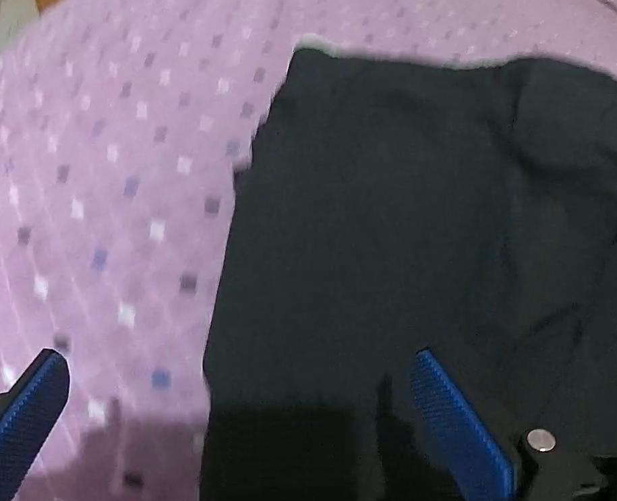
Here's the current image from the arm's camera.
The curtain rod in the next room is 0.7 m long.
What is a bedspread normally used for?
It is used to cover a bed.
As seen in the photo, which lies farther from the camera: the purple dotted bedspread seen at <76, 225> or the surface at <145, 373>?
The purple dotted bedspread seen at <76, 225>
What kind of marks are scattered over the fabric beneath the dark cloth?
Small squares in mixed colours
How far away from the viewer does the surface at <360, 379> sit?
13.4 cm
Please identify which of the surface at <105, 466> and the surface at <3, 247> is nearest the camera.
The surface at <105, 466>
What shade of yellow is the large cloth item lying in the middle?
It's not yellow, it's black or dark grey.
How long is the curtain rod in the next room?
The curtain rod in the next room is 0.7 m long.
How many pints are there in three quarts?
There are six pints in three quarts.
